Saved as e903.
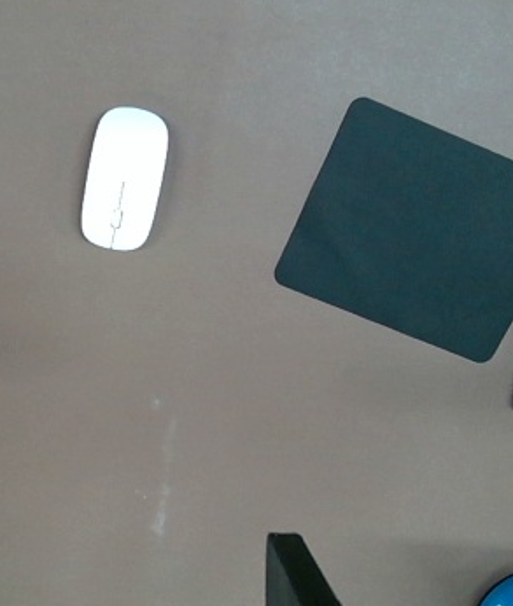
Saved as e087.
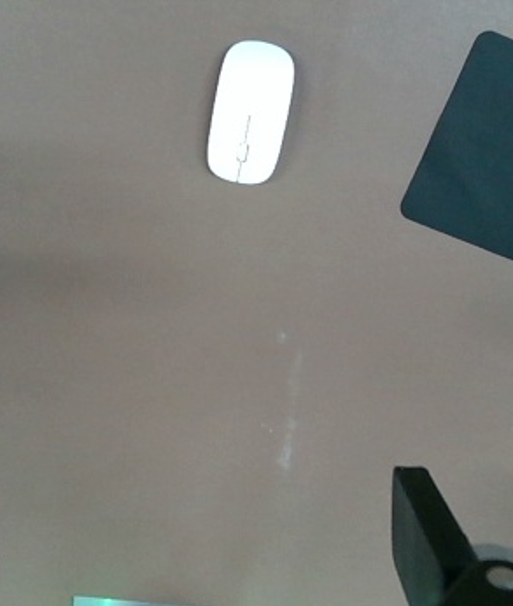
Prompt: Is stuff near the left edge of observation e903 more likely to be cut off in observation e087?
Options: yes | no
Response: no

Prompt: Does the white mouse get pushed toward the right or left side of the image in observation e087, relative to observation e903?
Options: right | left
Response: right

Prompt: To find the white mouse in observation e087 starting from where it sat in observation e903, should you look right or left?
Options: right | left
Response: right

